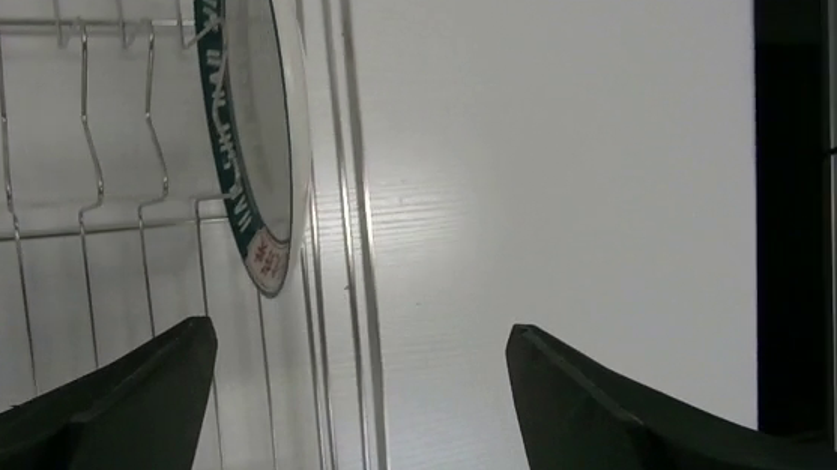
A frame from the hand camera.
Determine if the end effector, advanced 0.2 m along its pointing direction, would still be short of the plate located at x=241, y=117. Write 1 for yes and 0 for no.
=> 0
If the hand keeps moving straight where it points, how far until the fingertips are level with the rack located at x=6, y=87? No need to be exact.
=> 0.19 m
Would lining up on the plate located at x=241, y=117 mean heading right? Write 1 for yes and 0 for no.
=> 0
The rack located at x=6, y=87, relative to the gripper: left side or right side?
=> Left
